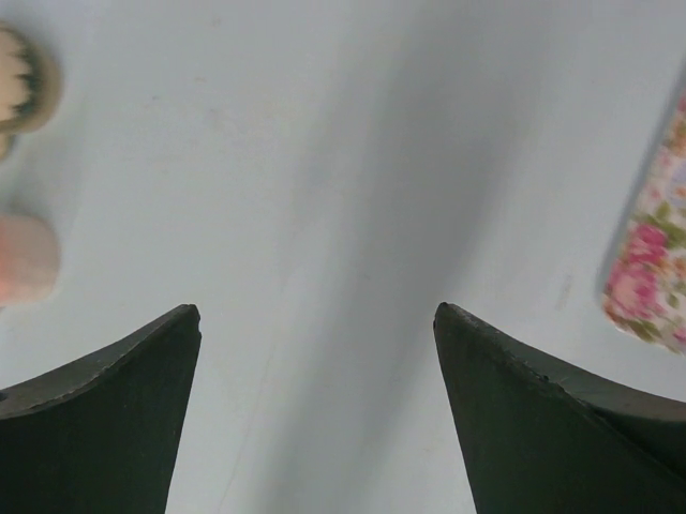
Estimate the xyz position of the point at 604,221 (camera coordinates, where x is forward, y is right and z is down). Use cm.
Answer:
(31.8, 17.5, -2.4)

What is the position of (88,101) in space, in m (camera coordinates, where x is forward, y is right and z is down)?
(0.427, -0.244, -0.150)

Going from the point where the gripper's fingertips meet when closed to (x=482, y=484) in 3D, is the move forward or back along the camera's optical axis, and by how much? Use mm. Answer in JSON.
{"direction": "back", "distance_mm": 39}

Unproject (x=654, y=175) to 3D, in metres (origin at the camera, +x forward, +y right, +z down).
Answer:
(0.307, 0.201, -0.053)

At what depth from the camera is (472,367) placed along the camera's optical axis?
0.117 m

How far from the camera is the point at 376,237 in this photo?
35.7cm

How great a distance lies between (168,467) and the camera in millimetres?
114

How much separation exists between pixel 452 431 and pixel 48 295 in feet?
1.302

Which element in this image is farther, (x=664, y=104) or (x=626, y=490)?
(x=664, y=104)

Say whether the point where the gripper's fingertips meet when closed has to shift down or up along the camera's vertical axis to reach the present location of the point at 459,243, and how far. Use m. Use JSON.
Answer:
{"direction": "up", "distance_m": 0.027}

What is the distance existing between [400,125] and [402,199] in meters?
0.056

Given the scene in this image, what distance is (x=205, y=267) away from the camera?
0.395 m

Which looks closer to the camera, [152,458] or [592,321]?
[152,458]

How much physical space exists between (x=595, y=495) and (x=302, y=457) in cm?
33.9

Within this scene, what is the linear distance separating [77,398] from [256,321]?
1.028 ft

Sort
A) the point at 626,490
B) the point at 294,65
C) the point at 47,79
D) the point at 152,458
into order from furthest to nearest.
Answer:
the point at 47,79 → the point at 294,65 → the point at 152,458 → the point at 626,490

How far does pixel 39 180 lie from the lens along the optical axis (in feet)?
1.456

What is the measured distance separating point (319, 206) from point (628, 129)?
0.220 m

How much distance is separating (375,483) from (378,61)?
0.327 meters

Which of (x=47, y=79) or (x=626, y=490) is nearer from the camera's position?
(x=626, y=490)

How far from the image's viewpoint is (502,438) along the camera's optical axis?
99mm

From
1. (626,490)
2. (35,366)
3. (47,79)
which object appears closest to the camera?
(626,490)

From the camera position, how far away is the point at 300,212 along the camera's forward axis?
373 mm

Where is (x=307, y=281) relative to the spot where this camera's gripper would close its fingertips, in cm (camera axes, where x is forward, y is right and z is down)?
(22.3, -2.1, 0.2)

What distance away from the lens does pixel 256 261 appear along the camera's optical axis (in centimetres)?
38.3

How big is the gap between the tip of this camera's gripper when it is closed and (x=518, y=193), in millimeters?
233

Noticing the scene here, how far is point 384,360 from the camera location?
35.6 cm
